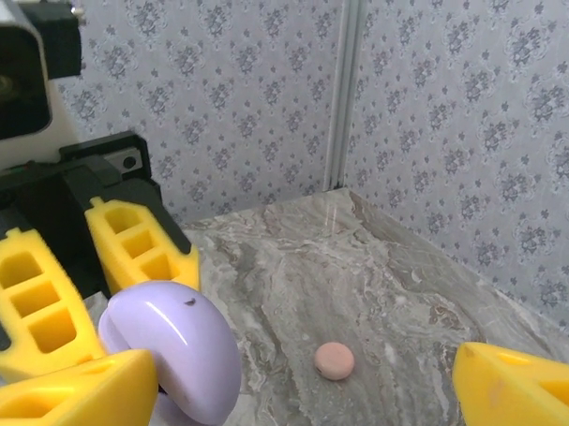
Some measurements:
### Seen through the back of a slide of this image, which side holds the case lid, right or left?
right

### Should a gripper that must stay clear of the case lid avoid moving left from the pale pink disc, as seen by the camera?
yes

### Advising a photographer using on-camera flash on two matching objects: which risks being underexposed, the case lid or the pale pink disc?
the pale pink disc

